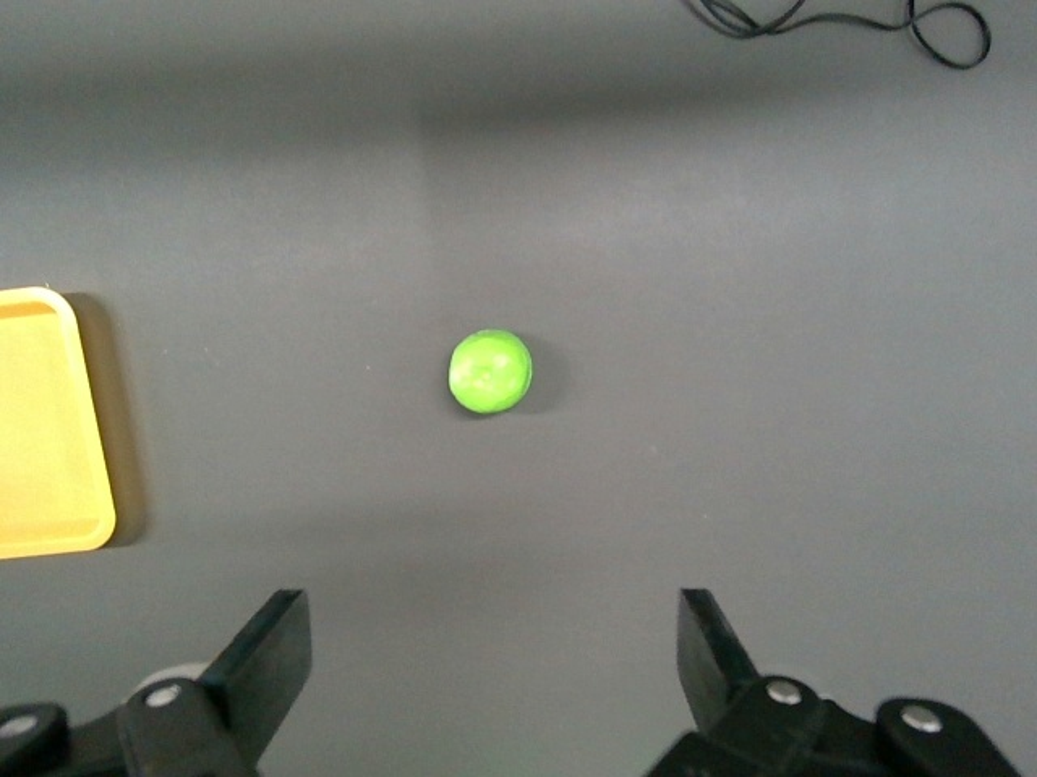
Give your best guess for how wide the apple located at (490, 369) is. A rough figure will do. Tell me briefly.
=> Approximately 0.08 metres.
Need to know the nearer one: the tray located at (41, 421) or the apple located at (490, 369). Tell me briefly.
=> I'd say the apple.
